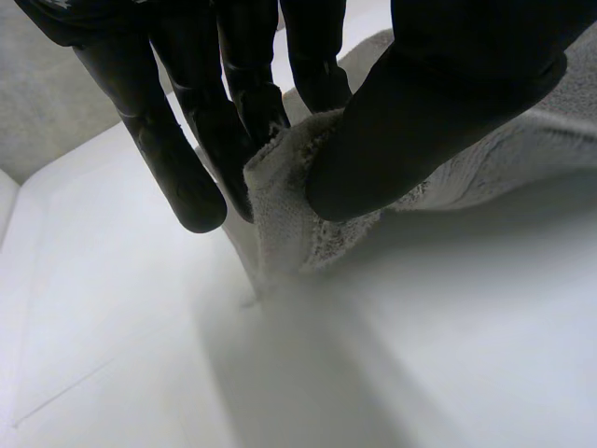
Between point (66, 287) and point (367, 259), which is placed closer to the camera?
point (367, 259)

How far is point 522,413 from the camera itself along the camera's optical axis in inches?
7.11

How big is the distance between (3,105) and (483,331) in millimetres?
745

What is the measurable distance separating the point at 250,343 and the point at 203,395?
4.5 cm

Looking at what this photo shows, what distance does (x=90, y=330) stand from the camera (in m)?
0.318

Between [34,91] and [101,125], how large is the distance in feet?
0.353

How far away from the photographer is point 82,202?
19.36 inches

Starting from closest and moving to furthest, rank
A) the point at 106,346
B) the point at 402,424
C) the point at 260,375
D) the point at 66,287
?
the point at 402,424 → the point at 260,375 → the point at 106,346 → the point at 66,287

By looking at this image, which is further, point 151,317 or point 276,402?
point 151,317

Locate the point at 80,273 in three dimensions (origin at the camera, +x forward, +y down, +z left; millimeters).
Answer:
(380, 48, 228)

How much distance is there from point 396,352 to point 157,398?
6.60 inches

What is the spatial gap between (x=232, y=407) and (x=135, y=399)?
79mm

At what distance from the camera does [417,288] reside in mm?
240

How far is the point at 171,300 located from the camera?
1.016 feet

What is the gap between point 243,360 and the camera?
9.86 inches

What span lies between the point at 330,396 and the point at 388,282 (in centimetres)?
8.3

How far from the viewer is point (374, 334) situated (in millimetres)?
232

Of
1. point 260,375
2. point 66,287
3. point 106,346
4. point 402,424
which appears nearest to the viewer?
point 402,424

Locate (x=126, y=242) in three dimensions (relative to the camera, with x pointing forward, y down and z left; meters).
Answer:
(0.385, 0.016, 0.183)

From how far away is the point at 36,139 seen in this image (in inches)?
24.89

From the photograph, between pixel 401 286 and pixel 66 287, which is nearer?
pixel 401 286

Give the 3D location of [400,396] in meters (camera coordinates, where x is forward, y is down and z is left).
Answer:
(0.205, 0.095, -0.057)

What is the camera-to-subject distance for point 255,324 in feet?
0.873
